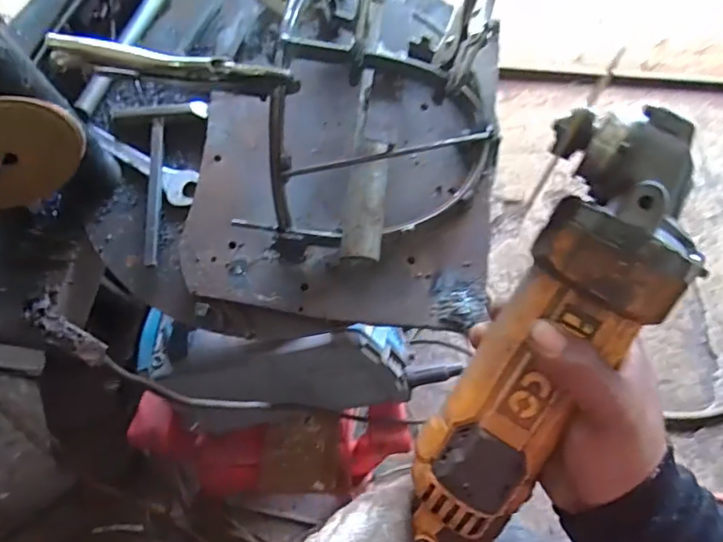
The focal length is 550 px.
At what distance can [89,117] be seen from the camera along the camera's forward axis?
58.1 centimetres

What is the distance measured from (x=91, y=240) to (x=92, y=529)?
0.91 metres

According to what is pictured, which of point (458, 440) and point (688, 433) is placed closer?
point (458, 440)

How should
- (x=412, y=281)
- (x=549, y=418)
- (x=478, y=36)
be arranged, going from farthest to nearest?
(x=412, y=281)
(x=478, y=36)
(x=549, y=418)

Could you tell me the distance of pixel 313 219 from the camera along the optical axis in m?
0.53

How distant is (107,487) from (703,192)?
162.9 cm

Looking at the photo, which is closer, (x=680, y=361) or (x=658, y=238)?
(x=658, y=238)

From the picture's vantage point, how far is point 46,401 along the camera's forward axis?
3.611 feet

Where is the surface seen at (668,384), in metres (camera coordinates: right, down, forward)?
(0.703, 0.261, 1.265)

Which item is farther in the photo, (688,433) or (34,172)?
(688,433)

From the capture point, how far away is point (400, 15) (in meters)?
0.48

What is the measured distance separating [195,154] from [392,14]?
243mm

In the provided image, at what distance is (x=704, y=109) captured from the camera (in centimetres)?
156.5

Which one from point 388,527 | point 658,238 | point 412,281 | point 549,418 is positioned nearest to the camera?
point 658,238

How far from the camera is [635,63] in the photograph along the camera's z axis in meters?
1.63

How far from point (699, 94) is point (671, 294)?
168.1 centimetres

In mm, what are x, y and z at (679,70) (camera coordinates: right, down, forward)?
(934, -589, 1624)

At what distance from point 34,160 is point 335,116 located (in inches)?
10.58

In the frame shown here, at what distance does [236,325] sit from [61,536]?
3.279 feet

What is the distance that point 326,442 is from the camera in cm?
99.9

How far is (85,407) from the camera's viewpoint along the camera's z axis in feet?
3.80

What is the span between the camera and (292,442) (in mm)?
998

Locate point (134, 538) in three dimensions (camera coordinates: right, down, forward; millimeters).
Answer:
(-484, 570, 1177)
